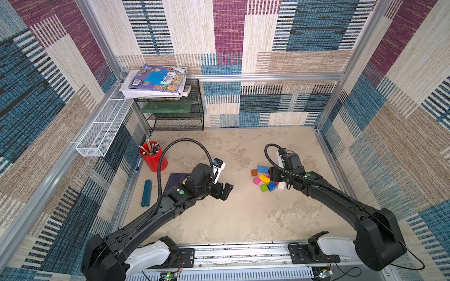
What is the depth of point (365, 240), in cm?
42.4
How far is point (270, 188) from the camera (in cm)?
92.6
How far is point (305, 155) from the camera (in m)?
1.085
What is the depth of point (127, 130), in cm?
101.8
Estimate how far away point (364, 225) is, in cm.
42.1
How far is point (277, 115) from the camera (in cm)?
121.0
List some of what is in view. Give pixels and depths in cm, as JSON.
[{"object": "black wire shelf rack", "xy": [186, 112], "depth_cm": 96.2}]
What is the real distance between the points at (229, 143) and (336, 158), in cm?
66.7
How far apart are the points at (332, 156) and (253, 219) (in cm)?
66.7
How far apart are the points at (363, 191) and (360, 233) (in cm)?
57.0
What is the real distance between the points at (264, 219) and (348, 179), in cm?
54.0
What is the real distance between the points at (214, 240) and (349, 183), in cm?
78.7
